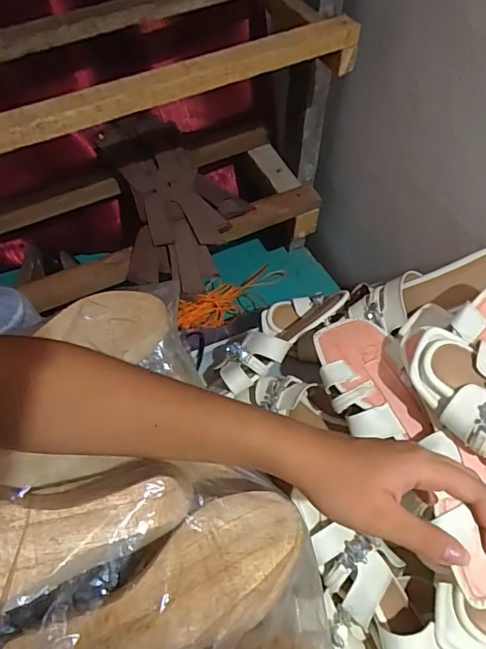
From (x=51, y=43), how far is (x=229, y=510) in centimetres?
57.0

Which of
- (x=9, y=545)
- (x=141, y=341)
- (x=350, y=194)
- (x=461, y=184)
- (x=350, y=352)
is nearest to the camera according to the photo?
(x=9, y=545)

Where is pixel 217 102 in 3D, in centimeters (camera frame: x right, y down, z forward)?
(-4.3, -37.3, 79.9)

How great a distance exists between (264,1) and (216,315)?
46.9 centimetres

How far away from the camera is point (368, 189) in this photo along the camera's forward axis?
787mm

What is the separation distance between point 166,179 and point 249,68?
24.6 cm

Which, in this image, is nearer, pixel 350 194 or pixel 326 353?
pixel 326 353

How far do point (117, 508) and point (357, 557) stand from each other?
0.24 m

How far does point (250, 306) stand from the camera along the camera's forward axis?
0.86m

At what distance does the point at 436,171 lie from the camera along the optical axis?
2.365 feet

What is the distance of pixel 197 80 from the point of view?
18.63 inches

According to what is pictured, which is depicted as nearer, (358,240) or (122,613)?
(122,613)

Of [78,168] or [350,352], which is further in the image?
[78,168]

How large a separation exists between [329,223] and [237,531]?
65.1 centimetres

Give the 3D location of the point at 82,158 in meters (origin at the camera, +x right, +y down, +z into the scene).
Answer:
(-0.252, -0.260, 0.744)

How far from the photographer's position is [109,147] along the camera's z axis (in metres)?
0.74

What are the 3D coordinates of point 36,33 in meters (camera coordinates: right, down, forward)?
(-0.244, -0.343, 0.560)

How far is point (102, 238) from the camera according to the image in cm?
86.8

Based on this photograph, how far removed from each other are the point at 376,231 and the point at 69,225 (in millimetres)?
547

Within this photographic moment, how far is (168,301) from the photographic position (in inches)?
19.29

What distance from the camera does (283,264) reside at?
903mm

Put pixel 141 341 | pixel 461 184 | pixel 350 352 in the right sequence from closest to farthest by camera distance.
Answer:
pixel 141 341 → pixel 350 352 → pixel 461 184

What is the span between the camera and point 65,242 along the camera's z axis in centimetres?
88.3
